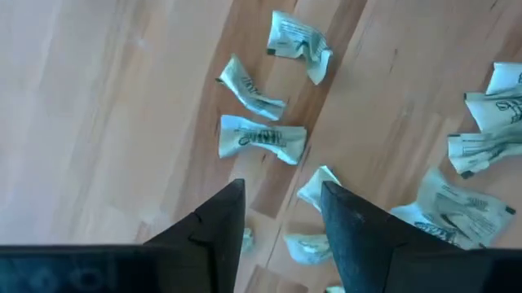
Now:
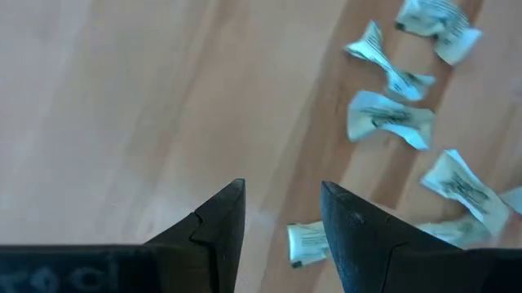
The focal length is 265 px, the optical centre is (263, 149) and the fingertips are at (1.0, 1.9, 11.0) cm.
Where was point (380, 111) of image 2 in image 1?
[248, 130]
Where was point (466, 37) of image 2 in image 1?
[323, 58]
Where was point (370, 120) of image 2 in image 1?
[239, 139]
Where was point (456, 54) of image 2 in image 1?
[319, 75]
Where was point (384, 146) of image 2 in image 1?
[261, 160]
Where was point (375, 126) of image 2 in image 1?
[241, 145]
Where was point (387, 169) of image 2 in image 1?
[264, 181]
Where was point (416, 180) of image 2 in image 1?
[294, 192]
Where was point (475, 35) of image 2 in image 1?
[327, 57]
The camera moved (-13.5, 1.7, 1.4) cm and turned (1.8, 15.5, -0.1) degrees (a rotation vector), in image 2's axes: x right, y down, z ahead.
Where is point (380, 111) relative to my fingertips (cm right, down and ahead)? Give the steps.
Same point in image 1: (248, 130)
Lens distortion: small
Without the rotation = (248, 130) rotated by (-1.8, -15.5, 0.1) degrees = (173, 138)
Shift in x = 173 - 380 = -207 px
Pixels from centre = 173 - 263 = -90 px
Depth = (focal length × move right - pixels from centre × move ahead) / shift = (265 × (-13.5) - (-90) × 1.4) / (-207) = (-3577.5 - (-126)) / (-207) = -3451.5 / (-207) = 16.7 cm
Right of the camera = (x - centre x) × depth / focal length = (380 - 263) × 16.7 / 265 = 7.4 cm
Down from the camera = (y - centre y) × depth / focal length = (111 - 149) × 16.7 / 265 = -2.4 cm
From the fingertips = (right, down, depth) - fingertips = (7.4, -2.4, 16.7) - (1.0, 1.9, 11.0) = (6.4, -4.3, 5.7) cm
Between the fingers? no
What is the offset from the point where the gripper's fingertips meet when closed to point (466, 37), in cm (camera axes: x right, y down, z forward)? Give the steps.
Same point in image 1: (323, 58)
Lens distortion: small
Without the rotation = (323, 58) rotated by (-1.8, -15.5, 0.1) degrees = (250, 69)
Shift in x = 250 - 466 = -216 px
Pixels from centre = 250 - 263 = -13 px
Depth = (focal length × move right - pixels from centre × move ahead) / shift = (265 × (-13.5) - (-13) × 1.4) / (-216) = (-3577.5 - (-18.2)) / (-216) = -3559.3 / (-216) = 16.5 cm
Right of the camera ≈ 12.8 cm
Down from the camera ≈ -7.1 cm
From the fingertips = (right, down, depth) - fingertips = (12.8, -7.1, 16.5) - (1.0, 1.9, 11.0) = (11.8, -9.0, 5.5) cm
Between the fingers? no
